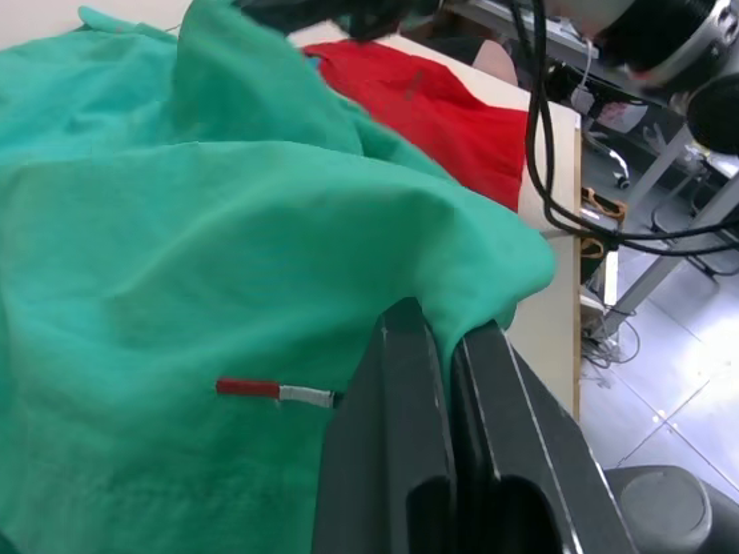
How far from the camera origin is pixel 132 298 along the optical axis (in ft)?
0.404

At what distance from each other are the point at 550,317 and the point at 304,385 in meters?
0.246

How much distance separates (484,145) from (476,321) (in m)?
0.404

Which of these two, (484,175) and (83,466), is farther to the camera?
(484,175)

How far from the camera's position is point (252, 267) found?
0.111 metres

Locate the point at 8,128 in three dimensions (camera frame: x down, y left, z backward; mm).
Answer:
(-82, 200, -286)

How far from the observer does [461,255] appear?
86 millimetres

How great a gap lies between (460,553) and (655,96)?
349mm

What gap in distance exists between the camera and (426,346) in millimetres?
71

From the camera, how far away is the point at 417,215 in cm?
9.6

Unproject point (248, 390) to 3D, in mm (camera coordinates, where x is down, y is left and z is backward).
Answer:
(22, 23, -101)

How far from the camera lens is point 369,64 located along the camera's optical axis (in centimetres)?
51.2

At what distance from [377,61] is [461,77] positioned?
13.6 centimetres

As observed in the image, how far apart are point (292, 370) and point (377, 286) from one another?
2.3cm

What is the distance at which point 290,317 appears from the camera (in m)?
0.107

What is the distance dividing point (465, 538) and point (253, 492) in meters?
0.055

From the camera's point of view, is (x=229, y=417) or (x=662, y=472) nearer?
(x=229, y=417)

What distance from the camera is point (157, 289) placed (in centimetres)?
11.8

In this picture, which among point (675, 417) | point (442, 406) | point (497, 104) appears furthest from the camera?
point (675, 417)

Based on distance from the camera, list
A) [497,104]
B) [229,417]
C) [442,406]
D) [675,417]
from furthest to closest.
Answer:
[675,417] → [497,104] → [229,417] → [442,406]

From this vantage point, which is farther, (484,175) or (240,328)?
(484,175)

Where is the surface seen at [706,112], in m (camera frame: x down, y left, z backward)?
(-0.093, -0.191, -0.295)

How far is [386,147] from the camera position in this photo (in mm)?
227
